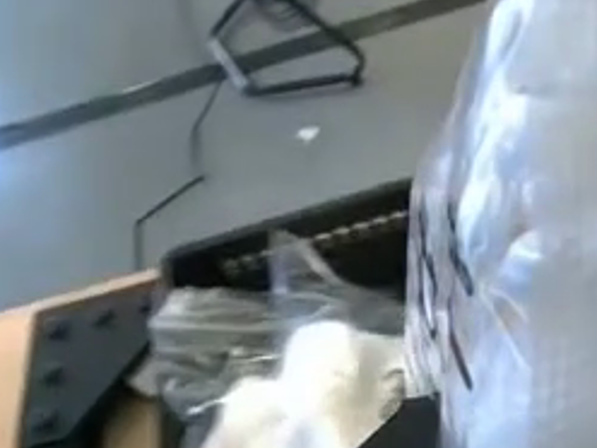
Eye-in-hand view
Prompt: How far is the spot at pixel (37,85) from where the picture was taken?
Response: roughly 2.076 metres

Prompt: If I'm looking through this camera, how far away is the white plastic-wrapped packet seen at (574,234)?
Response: roughly 0.066 metres

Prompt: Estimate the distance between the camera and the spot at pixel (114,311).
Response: roughly 0.317 metres

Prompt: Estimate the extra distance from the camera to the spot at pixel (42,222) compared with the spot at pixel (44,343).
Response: roughly 1.472 metres

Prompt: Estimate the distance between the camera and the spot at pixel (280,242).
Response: roughly 0.248 metres

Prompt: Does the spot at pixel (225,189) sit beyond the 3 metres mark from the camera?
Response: no

